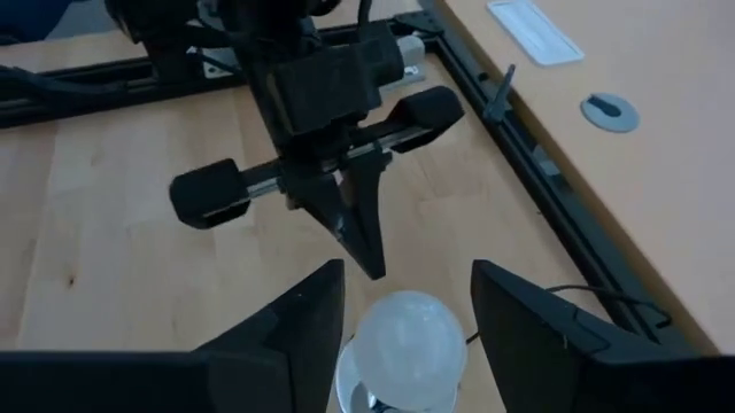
Question: How far do the fingertips need to slide left or right to match up with the bulb?
Answer: 0.9 cm to the right.

Question: I'd like to know the vertical offset, gripper frame, from my fingers' line to the bulb.
Answer: 7.4 cm down.

Question: Checking: how far is the bulb from my camera right now?
Answer: Around 19.0 cm.

